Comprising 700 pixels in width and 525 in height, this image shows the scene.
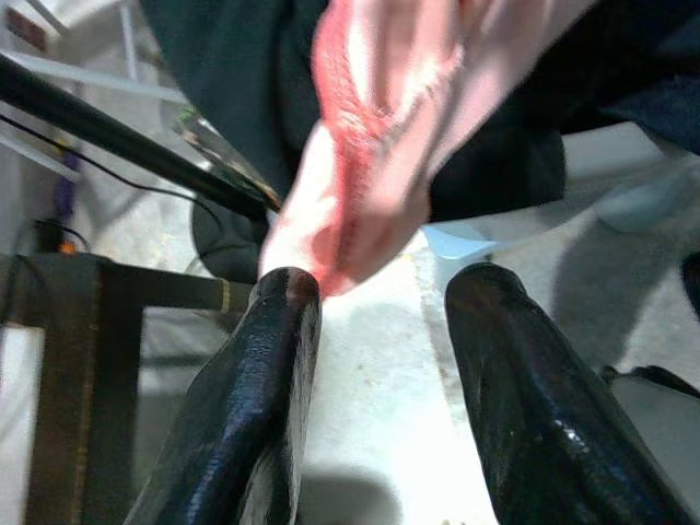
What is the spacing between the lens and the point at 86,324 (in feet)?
1.29

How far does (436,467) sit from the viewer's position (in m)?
0.67

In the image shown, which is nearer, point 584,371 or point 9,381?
point 584,371

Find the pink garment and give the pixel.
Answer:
(361, 185)

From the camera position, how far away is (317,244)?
0.12m

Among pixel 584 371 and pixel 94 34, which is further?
pixel 94 34

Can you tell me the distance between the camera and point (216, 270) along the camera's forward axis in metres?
0.78

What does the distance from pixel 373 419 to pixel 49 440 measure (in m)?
0.45

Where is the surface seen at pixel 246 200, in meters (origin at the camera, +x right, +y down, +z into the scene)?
(-0.182, -0.100, 0.732)

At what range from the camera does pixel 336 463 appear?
2.364 ft

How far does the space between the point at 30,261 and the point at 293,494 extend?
46.8 centimetres

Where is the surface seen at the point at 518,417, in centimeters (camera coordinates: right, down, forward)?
(2.3, 2.2, 6.3)

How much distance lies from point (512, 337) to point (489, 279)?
21mm

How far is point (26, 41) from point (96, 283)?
0.97 m

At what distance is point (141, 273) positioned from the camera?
449 mm

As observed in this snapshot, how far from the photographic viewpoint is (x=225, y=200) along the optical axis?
0.70 meters

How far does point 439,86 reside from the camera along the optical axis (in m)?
0.10
